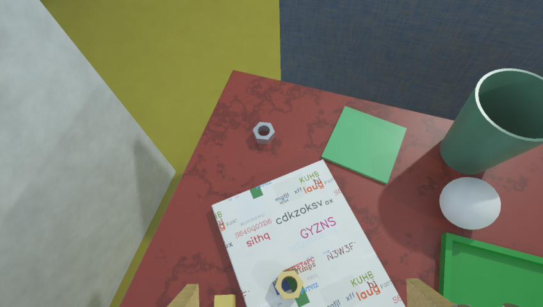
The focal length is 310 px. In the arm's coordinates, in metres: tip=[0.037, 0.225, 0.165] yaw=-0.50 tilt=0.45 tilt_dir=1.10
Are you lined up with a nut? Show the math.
Nut: pixel (297, 279)
Spot straight below the gripper: (292, 303)
Error right in the picture ≈ 0.005 m
Error up in the picture ≈ 0.021 m
Picture right, in the arm's axes = (cos(yaw), sin(yaw)) = (cos(-0.50), sin(-0.50)) = (0.878, -0.479)
Picture up, in the arm's axes = (-sin(yaw), cos(yaw)) = (0.479, 0.878)
Move = error right · picture right + error up · picture up = 0.005 · (0.878, -0.479) + 0.021 · (0.479, 0.878) = (0.014, 0.016) m
New position = tip + move = (0.037, 0.225) + (0.014, 0.016) = (0.051, 0.241) m
Length of the move = √(0.014² + 0.016²) = 0.021 m
Lined up (within 0.02 m)? 0.021 ≥ 0.02, so no
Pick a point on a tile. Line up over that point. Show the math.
Tile: pixel (364, 144)
Spot straight below the gripper: (292, 303)
Error right in the picture ≈ 0.103 m
Error up in the picture ≈ 0.184 m
Picture right, in the arm's axes = (cos(yaw), sin(yaw)) = (cos(-0.50), sin(-0.50)) = (0.878, -0.479)
Picture up, in the arm's axes = (-sin(yaw), cos(yaw)) = (0.479, 0.878)
Move = error right · picture right + error up · picture up = 0.103 · (0.878, -0.479) + 0.184 · (0.479, 0.878) = (0.179, 0.112) m
New position = tip + move = (0.037, 0.225) + (0.179, 0.112) = (0.216, 0.337) m
Length of the move = √(0.179² + 0.112²) = 0.211 m
Lined up to begin with (within 0.02 m)? 0.211 ≥ 0.02, so no
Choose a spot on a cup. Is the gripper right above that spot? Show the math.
Cup: pixel (507, 110)
Spot straight below the gripper: (292, 303)
Error right in the picture ≈ 0.253 m
Error up in the picture ≈ 0.192 m
Picture right, in the arm's axes = (cos(yaw), sin(yaw)) = (cos(-0.50), sin(-0.50)) = (0.878, -0.479)
Picture up, in the arm's axes = (-sin(yaw), cos(yaw)) = (0.479, 0.878)
Move = error right · picture right + error up · picture up = 0.253 · (0.878, -0.479) + 0.192 · (0.479, 0.878) = (0.314, 0.047) m
New position = tip + move = (0.037, 0.225) + (0.314, 0.047) = (0.351, 0.272) m
Length of the move = √(0.314² + 0.047²) = 0.317 m
Lined up (within 0.02 m)? 0.317 ≥ 0.02, so no
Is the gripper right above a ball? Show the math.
Ball: pixel (470, 203)
Spot straight below the gripper: (292, 303)
Error right in the picture ≈ 0.185 m
Error up in the picture ≈ 0.087 m
Picture right, in the arm's axes = (cos(yaw), sin(yaw)) = (cos(-0.50), sin(-0.50)) = (0.878, -0.479)
Picture up, in the arm's axes = (-sin(yaw), cos(yaw)) = (0.479, 0.878)
Move = error right · picture right + error up · picture up = 0.185 · (0.878, -0.479) + 0.087 · (0.479, 0.878) = (0.204, -0.012) m
New position = tip + move = (0.037, 0.225) + (0.204, -0.012) = (0.241, 0.213) m
Length of the move = √(0.204² + (-0.012)²) = 0.204 m
Lined up (within 0.02 m)? 0.204 ≥ 0.02, so no
